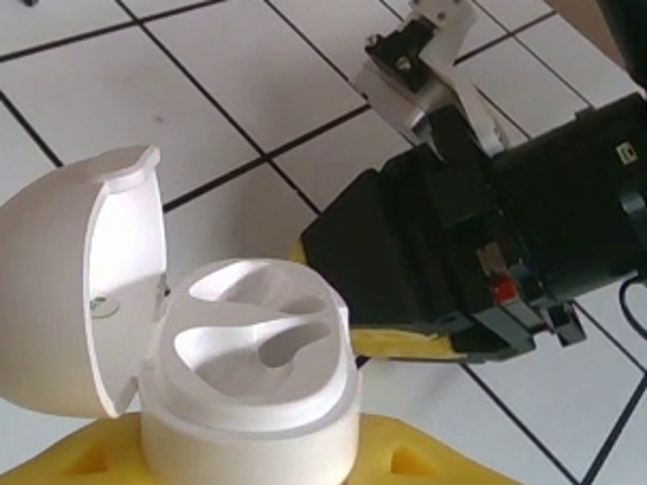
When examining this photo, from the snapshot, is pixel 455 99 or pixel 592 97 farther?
pixel 592 97

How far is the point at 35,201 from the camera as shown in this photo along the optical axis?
8.9cm

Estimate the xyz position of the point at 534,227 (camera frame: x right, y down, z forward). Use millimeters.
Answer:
(69, -5, 288)

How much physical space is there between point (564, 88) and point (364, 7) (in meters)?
0.166

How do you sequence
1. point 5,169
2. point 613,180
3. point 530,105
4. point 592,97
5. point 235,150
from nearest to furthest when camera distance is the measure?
point 613,180 → point 5,169 → point 235,150 → point 530,105 → point 592,97

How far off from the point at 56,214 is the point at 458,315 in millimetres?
213

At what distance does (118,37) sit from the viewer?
407mm

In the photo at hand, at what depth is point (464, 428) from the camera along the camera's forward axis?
14.50 inches

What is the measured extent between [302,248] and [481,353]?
0.250 feet

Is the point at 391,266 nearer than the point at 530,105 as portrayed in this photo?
Yes

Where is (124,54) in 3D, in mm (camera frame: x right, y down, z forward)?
(-97, -92, 402)

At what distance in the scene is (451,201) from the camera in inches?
10.92

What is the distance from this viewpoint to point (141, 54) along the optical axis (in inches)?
16.07

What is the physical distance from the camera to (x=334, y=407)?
0.264ft

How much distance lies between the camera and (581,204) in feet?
0.930

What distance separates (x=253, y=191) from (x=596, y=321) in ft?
0.650

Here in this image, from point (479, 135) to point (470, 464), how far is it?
0.231m

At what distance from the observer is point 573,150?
0.288m

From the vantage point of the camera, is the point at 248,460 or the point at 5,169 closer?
the point at 248,460

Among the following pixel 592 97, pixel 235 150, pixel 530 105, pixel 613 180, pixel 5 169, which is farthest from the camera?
pixel 592 97

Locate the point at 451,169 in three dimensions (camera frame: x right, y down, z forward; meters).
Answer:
(0.041, -0.024, 0.281)

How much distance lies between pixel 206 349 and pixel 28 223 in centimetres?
2.3

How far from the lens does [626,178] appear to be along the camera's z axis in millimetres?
279
